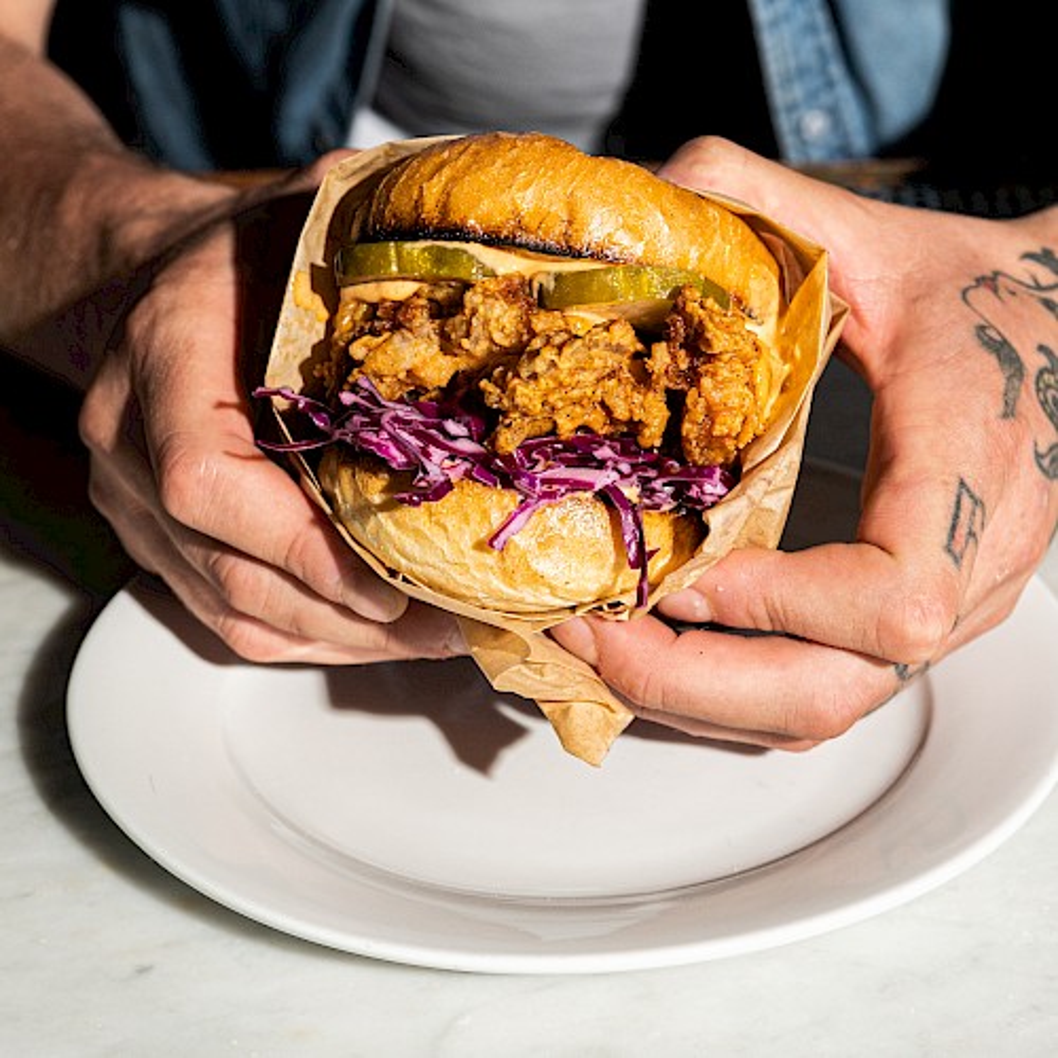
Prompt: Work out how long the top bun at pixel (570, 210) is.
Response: 10.2 centimeters.

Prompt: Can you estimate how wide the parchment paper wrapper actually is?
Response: 14.6 centimeters.

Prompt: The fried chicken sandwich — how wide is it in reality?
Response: 11.6 centimeters.

